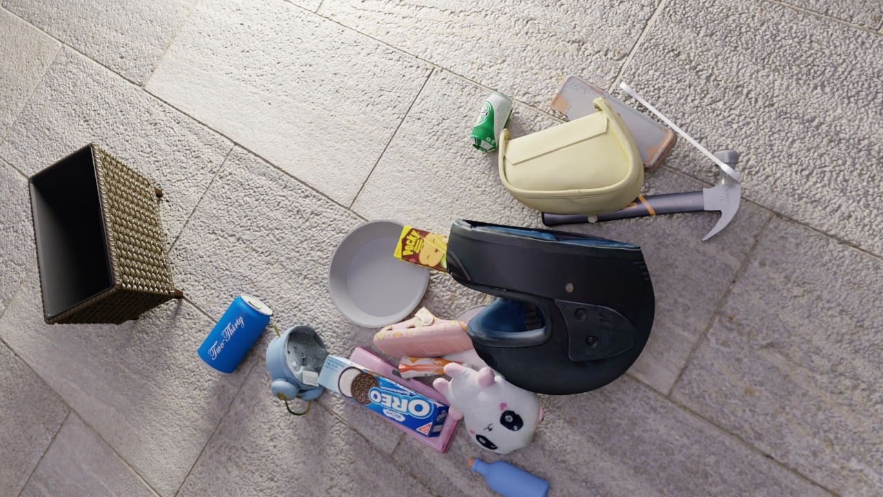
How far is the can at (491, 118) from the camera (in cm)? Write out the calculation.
Opposite edges: (502, 94), (479, 150)
Actual size ≈ 11.1 cm
Size in pixels = sqrt((502 - 479)^2 + (150 - 94)^2) = 61 px
Focal length ≈ 630 px
Distance from the camera = focal length * actual size / size in pixels = 630 * 11.1 / 61 = 114.6 cm
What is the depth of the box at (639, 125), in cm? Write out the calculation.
Opposite edges: (560, 86), (667, 154)
Actual size ≈ 21.4 cm
Size in pixels = sqrt((667 - 560)^2 + (154 - 86)^2) = 127 px
Distance from the camera = focal length * actual size / size in pixels = 630 * 21.4 / 127 = 106.2 cm
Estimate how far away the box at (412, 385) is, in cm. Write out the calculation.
Opposite edges: (348, 357), (458, 425)
Actual size ≈ 22.4 cm
Size in pixels = sqrt((458 - 348)^2 + (425 - 357)^2) = 129 px
Distance from the camera = focal length * actual size / size in pixels = 630 * 22.4 / 129 = 109.4 cm
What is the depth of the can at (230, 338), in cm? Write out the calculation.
Opposite edges: (260, 300), (211, 367)
Actual size ≈ 16.0 cm
Size in pixels = sqrt((260 - 211)^2 + (367 - 300)^2) = 83 px
Distance from the camera = focal length * actual size / size in pixels = 630 * 16.0 / 83 = 121.4 cm
